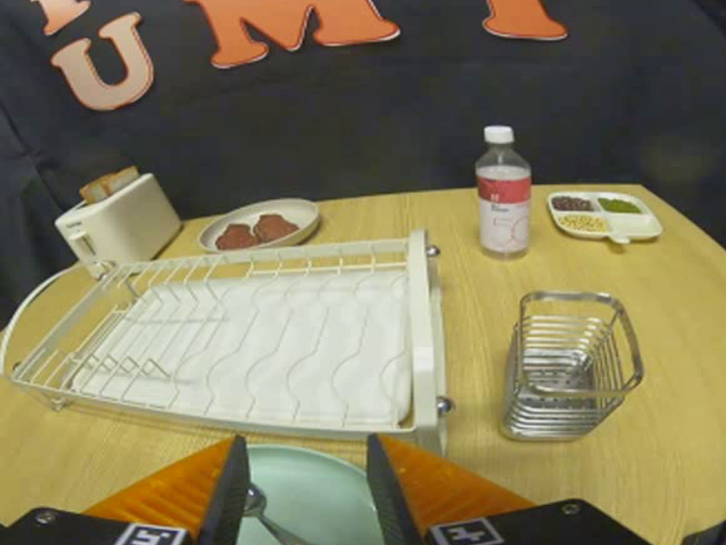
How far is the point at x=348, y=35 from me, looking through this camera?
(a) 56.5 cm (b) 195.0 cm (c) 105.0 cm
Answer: a
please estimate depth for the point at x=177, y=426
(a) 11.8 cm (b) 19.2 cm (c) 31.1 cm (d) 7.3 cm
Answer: c
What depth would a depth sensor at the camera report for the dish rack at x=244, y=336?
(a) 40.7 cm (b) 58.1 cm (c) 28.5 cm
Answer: a
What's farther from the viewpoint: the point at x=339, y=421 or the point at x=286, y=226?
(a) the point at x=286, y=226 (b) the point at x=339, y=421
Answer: a
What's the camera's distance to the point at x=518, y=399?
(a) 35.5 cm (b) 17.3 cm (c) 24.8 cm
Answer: c
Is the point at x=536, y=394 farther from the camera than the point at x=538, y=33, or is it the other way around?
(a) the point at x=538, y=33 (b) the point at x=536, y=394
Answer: a
